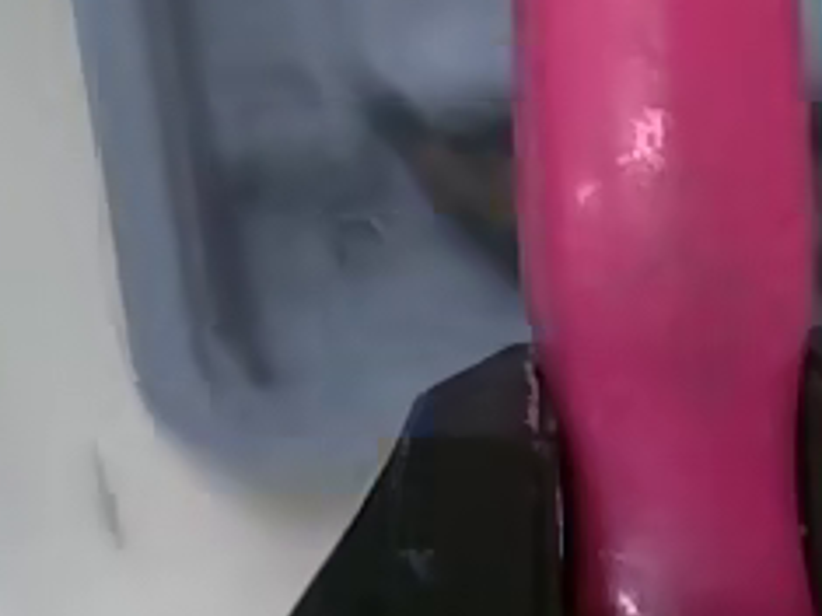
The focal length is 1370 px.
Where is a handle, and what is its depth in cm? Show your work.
Position in the image: (659, 26)
Opposite edges: (519, 119), (806, 109)
Span in pixels = √((806 - 519)² + (119 - 109)²) = 287 px
Real span ≈ 2.0 cm
Depth = focal length · real span / span in pixels = 1370 · 2.0 / 287 = 9.5 cm
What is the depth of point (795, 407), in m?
0.09
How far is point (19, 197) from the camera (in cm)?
18.1
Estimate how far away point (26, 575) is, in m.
0.18
